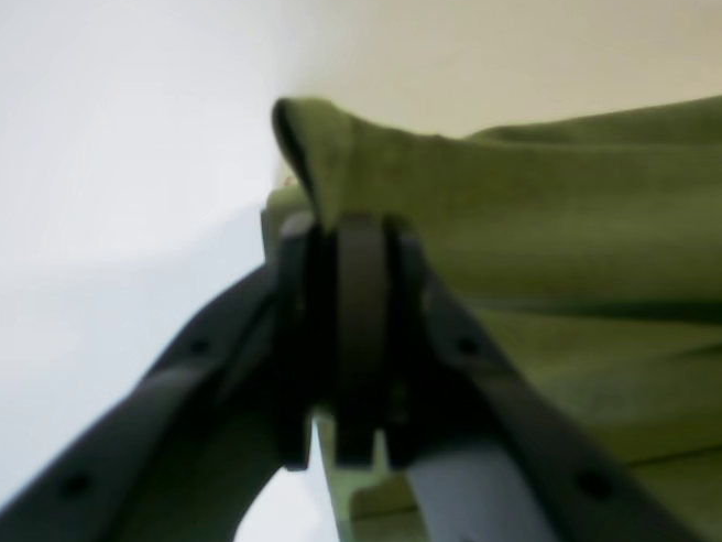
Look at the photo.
Which object has the greater depth, the spot at pixel column 17, row 432 or the spot at pixel column 227, row 389? Use a full sentence.
Answer:
Seen from the camera, of the spot at pixel column 17, row 432 and the spot at pixel column 227, row 389 the further one is the spot at pixel column 17, row 432.
distance the spot at pixel column 419, row 458 and the spot at pixel column 480, row 42
I need it in cm. A rough figure will do. Use a full sentence.
Answer:
In the real scene, the spot at pixel column 419, row 458 and the spot at pixel column 480, row 42 are separated by 13 centimetres, point to point.
The spot at pixel column 455, row 344 or the spot at pixel column 480, row 42: which one is nearer the camera? Use a full sentence.
Answer:
The spot at pixel column 455, row 344 and the spot at pixel column 480, row 42 differ in depth, and the closer of them is the spot at pixel column 455, row 344.
Going by depth from the camera, is the spot at pixel column 419, row 458 the nearer one relative to the spot at pixel column 335, row 19?
Answer:
Yep.
Could you work out the distance between the spot at pixel column 17, row 432 and the spot at pixel column 455, row 344? I need it in cm. A rough figure will do. Use a full sentence.
Answer:
The distance from the spot at pixel column 17, row 432 to the spot at pixel column 455, row 344 is 16 centimetres.
